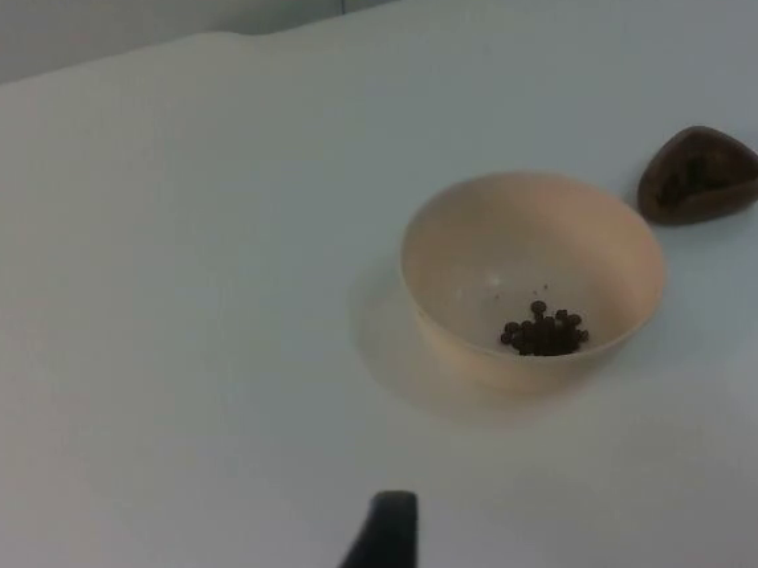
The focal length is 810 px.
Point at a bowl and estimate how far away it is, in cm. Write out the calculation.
Position in the image: (500, 242)
Edges: (417, 317), (652, 234)
Apparent size = sqrt((652 - 417)**2 + (317 - 234)**2) = 249 px
Physical size ~ 14.7 cm
Distance = focal length * physical size / apparent size = 810 * 14.7 / 249 = 47.8 cm
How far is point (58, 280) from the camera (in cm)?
53.8
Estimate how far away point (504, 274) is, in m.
0.524
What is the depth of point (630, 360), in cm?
49.2
